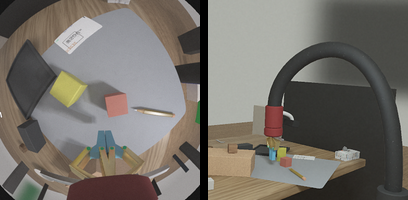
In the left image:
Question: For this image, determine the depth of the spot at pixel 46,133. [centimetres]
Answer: 15.3 cm.

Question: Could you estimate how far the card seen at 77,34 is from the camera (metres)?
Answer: 0.114 m.

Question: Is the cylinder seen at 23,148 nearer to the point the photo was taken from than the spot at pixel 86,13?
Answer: No.

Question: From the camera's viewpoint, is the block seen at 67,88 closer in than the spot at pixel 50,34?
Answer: Yes.

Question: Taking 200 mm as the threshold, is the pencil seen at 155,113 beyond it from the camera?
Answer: No.

